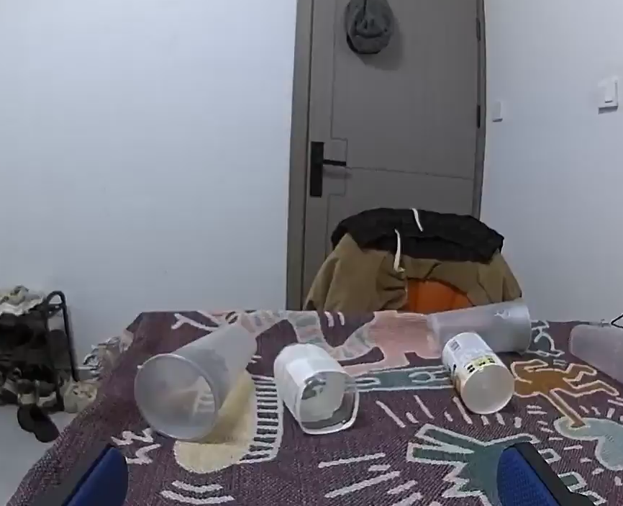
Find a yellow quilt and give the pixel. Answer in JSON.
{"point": null}
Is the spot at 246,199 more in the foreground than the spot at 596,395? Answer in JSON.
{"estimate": false}
